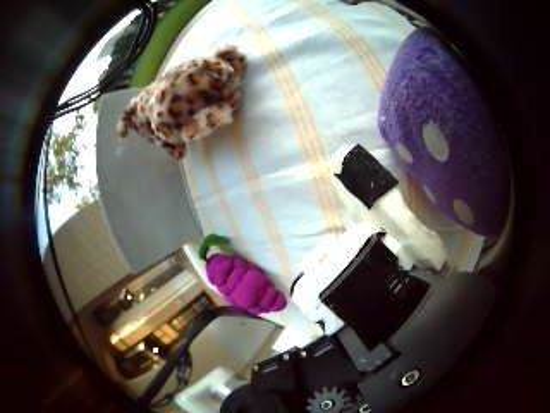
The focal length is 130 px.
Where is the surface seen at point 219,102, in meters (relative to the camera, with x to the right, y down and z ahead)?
(-0.039, -0.073, 0.075)

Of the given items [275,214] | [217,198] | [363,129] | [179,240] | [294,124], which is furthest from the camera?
[179,240]

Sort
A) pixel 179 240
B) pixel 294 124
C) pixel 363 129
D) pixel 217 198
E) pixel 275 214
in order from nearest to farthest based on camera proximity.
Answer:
pixel 363 129 → pixel 294 124 → pixel 275 214 → pixel 217 198 → pixel 179 240

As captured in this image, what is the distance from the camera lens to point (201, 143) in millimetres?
152

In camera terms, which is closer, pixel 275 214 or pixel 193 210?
pixel 275 214

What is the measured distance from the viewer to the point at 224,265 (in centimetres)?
14.9

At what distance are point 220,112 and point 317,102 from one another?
0.07m

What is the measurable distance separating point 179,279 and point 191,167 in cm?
688.4

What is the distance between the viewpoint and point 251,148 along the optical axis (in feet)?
0.38

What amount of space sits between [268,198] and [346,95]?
10.4 centimetres

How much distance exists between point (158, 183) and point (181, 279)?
6.83 m

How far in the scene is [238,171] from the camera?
133 mm

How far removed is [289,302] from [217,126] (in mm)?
236

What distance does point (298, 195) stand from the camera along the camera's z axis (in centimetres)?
10.7

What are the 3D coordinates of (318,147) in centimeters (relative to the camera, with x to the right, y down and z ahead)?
(3.2, -4.0, 8.5)

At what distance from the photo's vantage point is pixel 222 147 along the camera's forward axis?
13.4 cm

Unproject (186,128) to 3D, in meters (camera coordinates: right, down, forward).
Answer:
(-0.061, -0.053, 0.073)

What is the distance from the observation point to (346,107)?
6.5cm

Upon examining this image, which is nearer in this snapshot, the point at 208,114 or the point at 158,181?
the point at 208,114

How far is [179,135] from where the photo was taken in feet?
0.26

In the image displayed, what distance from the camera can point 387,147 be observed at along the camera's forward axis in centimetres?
6.0

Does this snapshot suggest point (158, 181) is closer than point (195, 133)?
No

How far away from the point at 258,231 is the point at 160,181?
188 millimetres
